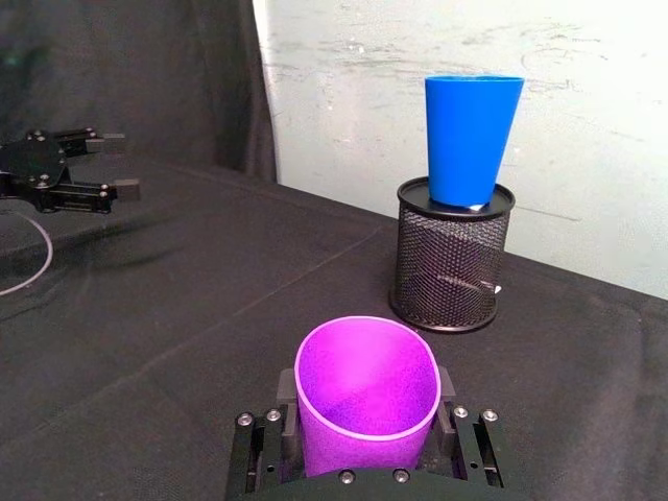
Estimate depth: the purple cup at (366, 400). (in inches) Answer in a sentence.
The estimated depth of the purple cup at (366, 400) from the camera is 6.9 in.
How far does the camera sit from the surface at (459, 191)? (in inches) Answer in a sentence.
In this image, the depth of the surface at (459, 191) is roughly 11.1 in.
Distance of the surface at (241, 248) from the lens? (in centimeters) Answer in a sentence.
The surface at (241, 248) is at a depth of 44.9 cm.
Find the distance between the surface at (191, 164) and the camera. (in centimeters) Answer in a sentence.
The surface at (191, 164) is at a depth of 76.0 cm.
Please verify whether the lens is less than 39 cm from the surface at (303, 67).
Nope.
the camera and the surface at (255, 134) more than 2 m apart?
Nope.
